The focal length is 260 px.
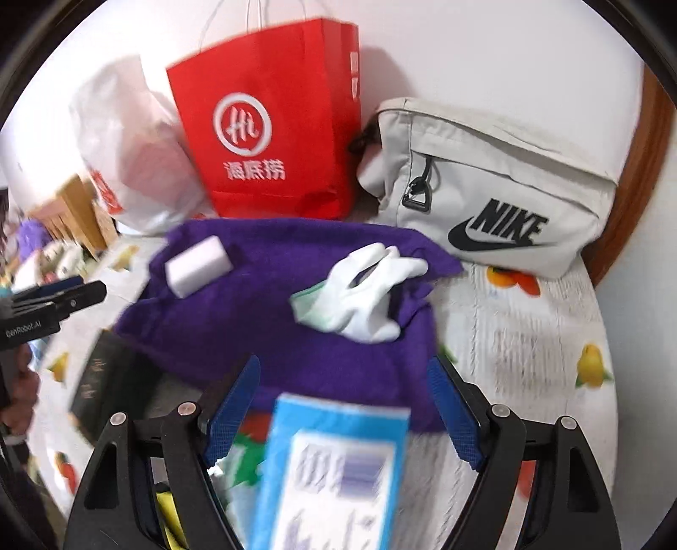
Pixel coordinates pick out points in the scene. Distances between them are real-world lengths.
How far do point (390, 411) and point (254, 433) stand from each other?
0.128 metres

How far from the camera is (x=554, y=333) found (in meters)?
0.236

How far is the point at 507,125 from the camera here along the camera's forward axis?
21.2 centimetres

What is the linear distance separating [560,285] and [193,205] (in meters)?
0.587

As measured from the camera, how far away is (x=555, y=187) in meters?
0.207

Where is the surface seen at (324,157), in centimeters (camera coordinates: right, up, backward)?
(-2.2, 14.9, -27.1)

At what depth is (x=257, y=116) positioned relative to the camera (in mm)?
240

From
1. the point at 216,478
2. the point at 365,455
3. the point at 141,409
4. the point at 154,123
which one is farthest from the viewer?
the point at 154,123

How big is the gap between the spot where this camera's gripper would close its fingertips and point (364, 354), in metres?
0.111

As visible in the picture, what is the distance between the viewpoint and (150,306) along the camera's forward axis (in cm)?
25.8

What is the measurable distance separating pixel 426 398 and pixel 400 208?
0.678ft

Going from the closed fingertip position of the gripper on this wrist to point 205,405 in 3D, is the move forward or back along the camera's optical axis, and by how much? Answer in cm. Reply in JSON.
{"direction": "back", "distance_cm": 5.8}

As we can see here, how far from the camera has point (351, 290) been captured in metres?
0.230

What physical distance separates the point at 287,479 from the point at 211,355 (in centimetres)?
16.2

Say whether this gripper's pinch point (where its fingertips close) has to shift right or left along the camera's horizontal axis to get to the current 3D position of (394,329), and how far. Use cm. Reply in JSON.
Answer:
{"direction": "right", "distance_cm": 4.4}

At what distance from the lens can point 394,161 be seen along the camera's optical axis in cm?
27.2

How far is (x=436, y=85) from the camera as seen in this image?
10.36 inches

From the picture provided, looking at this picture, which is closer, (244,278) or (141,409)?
(141,409)

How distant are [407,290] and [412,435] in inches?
5.16

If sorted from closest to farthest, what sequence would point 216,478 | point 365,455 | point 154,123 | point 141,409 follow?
1. point 365,455
2. point 216,478
3. point 141,409
4. point 154,123

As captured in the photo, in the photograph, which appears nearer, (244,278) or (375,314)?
(375,314)

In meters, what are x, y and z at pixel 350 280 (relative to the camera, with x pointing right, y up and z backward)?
(0.006, 0.007, -0.234)

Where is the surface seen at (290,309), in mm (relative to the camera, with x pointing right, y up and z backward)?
(-57, -23, -271)

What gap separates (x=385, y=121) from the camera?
0.790 feet

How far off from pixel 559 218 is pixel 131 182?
57.3 centimetres

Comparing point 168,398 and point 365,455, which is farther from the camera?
point 168,398

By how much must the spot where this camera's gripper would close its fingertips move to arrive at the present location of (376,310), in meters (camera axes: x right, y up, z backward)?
(0.026, 0.018, -0.086)
